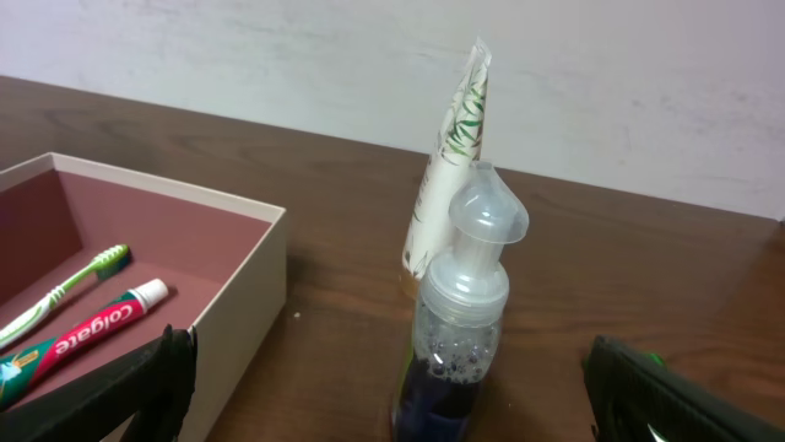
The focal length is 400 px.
<question>alignment move for the red Colgate toothpaste tube?</question>
<answer>Left by 0.212 m, then down by 0.103 m.</answer>
<question>fingertips to the toothbrush near (113, 258), forward component along the tool axis only?</question>
<answer>0.192 m.</answer>
<question>how much to nudge the hand left or right for the toothbrush near (113, 258)</question>
<answer>Left by 0.214 m.</answer>
<question>What is the depth gap between the gripper fingertips and the red Colgate toothpaste tube, along the approach direction only?</question>
<answer>0.101 m.</answer>
